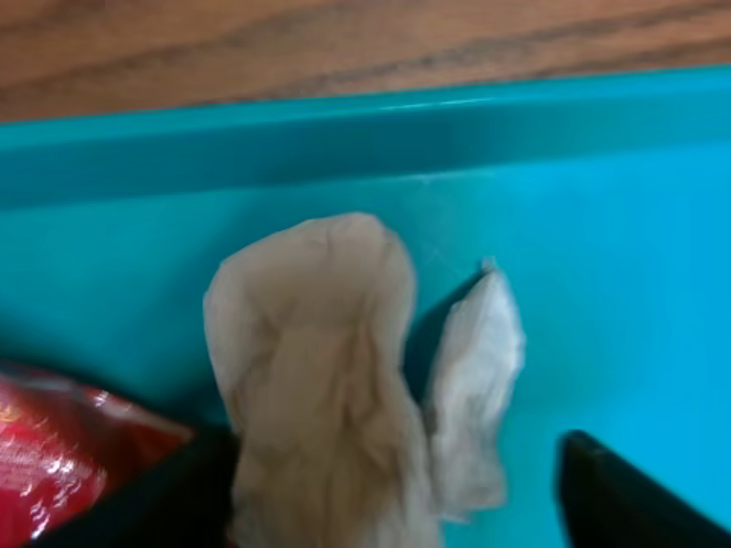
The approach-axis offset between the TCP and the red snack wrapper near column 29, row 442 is 0.6 cm.
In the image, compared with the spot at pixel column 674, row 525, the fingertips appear higher.
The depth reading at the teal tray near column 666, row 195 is 13.6 cm.
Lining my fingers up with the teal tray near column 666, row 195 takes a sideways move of 7.5 cm right.
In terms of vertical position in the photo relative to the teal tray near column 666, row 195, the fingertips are further down.
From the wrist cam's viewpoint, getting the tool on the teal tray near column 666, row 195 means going up.
